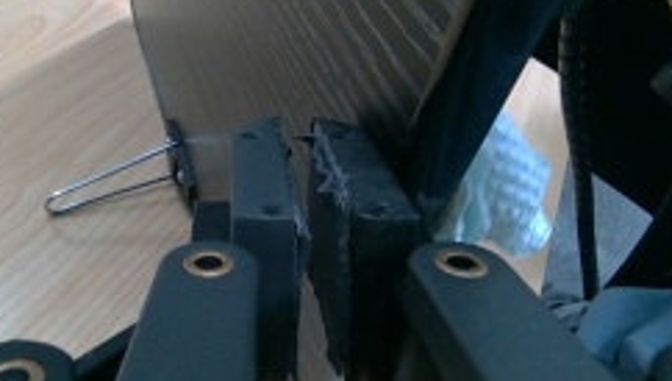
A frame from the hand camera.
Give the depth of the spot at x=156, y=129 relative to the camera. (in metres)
approx. 0.336 m
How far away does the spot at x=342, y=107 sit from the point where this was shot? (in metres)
approx. 0.117 m
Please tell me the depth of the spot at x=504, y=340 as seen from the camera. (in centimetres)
approx. 6.5 cm
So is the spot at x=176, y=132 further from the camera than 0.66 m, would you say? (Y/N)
N
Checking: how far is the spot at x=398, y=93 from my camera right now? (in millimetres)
approx. 94 mm
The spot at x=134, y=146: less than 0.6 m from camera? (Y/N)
Y
